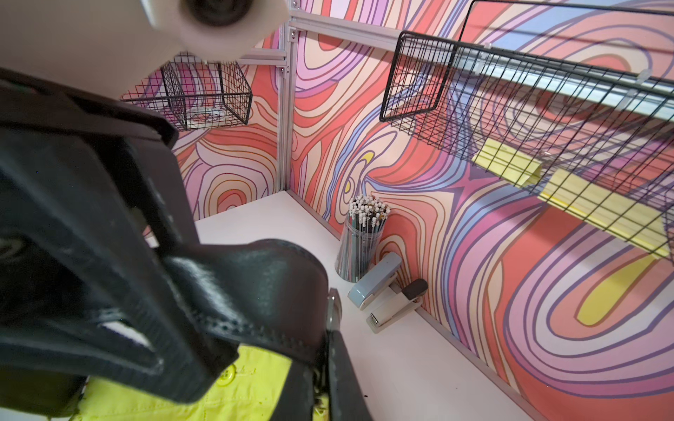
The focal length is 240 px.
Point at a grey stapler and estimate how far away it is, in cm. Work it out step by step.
Position in the image: (380, 276)
Endpoints: (353, 302), (400, 257)
Size in pixels = sqrt((400 - 353)^2 + (302 - 257)^2) = 65 px
Real size ≈ 15.1 cm
Distance = focal length * real size / size in pixels = 240 * 15.1 / 65 = 55.8 cm
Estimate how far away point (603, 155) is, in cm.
30.0
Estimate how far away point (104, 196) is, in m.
0.068
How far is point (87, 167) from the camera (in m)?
0.067
